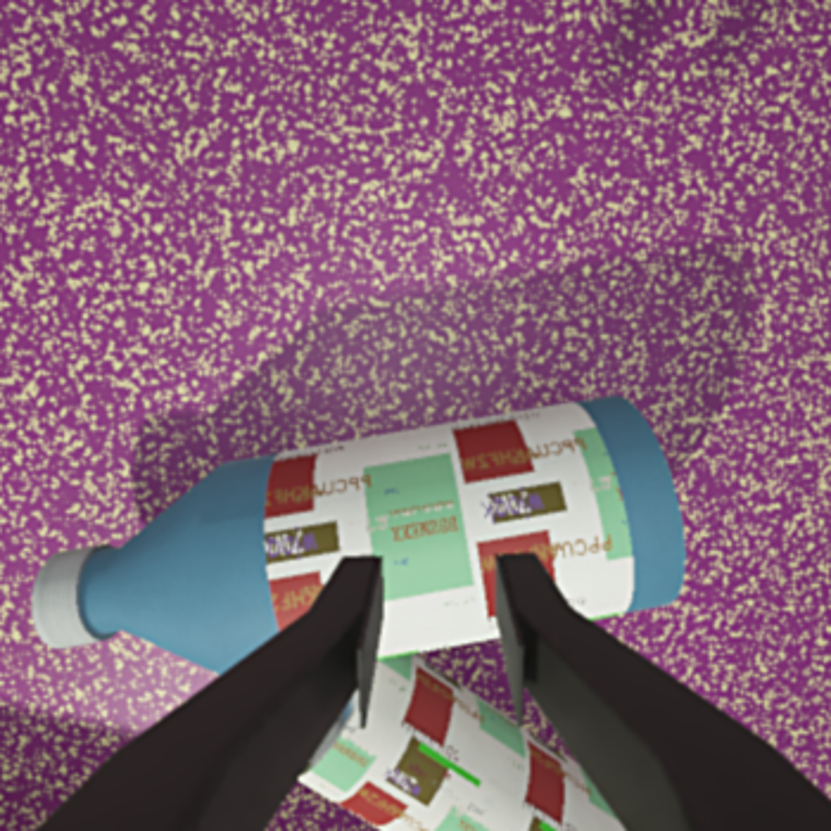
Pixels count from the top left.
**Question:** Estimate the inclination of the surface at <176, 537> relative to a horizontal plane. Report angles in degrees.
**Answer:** 53 degrees

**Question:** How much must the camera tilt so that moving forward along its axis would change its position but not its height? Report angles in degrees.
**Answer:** 78 degrees

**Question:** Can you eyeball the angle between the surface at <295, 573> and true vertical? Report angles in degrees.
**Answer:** 73 degrees

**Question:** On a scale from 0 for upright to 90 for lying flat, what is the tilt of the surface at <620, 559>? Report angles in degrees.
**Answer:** 86 degrees

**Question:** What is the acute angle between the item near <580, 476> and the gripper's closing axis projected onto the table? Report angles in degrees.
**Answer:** 8 degrees

